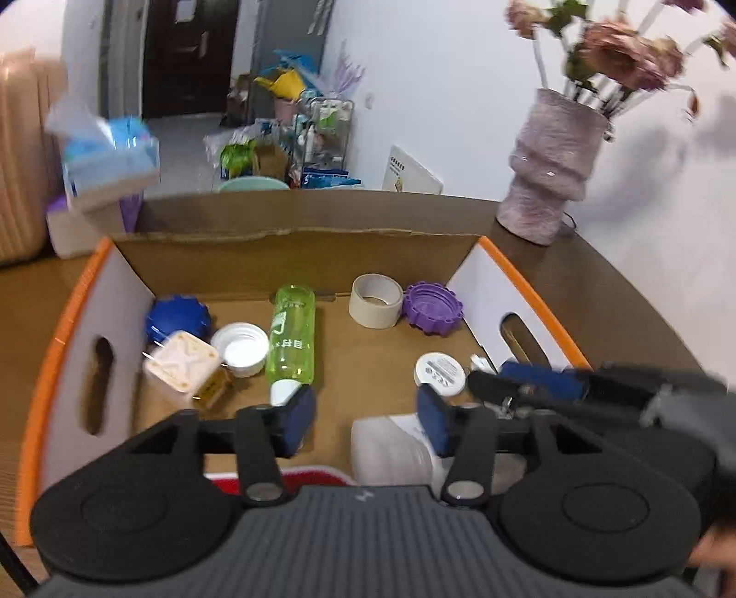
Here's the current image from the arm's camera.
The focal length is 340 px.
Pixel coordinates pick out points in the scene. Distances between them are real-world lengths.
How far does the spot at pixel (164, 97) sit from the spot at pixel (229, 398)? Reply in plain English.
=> In the real scene, the spot at pixel (229, 398) and the spot at pixel (164, 97) are separated by 178.9 in, point to point.
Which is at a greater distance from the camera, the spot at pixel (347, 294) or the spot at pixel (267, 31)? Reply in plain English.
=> Out of the spot at pixel (347, 294) and the spot at pixel (267, 31), the one further from the camera is the spot at pixel (267, 31).
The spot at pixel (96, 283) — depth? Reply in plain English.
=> The depth at the spot at pixel (96, 283) is 6.8 in.
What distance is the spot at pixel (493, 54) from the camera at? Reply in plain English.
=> Measured from the camera, the spot at pixel (493, 54) is 29.1 in away.
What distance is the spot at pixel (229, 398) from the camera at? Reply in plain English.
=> Looking through the camera, the spot at pixel (229, 398) is about 8.2 in away.
